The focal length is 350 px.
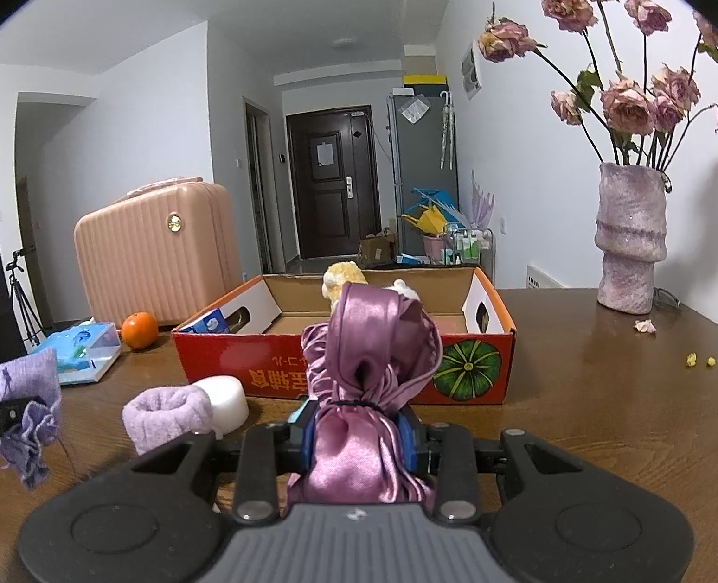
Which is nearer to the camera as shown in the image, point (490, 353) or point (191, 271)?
point (490, 353)

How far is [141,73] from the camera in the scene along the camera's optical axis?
2.220 meters

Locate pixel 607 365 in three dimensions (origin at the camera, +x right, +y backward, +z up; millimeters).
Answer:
(281, -310, -75)

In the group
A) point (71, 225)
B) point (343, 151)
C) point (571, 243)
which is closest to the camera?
point (571, 243)

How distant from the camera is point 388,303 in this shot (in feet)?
0.382

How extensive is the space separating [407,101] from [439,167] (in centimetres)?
65.4

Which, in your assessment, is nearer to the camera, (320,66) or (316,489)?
(316,489)

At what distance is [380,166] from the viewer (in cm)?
450.2

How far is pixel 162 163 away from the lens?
2.478m

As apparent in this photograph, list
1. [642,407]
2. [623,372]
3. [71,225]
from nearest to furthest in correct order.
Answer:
[642,407] < [623,372] < [71,225]

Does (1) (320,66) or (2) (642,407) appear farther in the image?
(1) (320,66)

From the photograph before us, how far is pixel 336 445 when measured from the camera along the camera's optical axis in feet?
0.326

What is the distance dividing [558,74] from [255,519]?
1.334 m

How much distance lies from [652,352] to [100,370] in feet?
2.418

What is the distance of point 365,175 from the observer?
4550mm

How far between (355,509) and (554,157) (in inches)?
52.54

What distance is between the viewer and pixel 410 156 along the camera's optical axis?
2.811m

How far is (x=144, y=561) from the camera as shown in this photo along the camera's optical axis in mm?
32

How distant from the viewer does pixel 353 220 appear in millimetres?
4743

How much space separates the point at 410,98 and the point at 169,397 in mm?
3056

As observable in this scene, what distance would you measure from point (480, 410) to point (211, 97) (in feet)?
10.027

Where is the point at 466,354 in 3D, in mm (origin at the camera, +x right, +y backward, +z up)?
(86, -264, -49)

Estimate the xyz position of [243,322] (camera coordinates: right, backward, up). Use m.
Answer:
(-0.157, -0.450, -0.041)
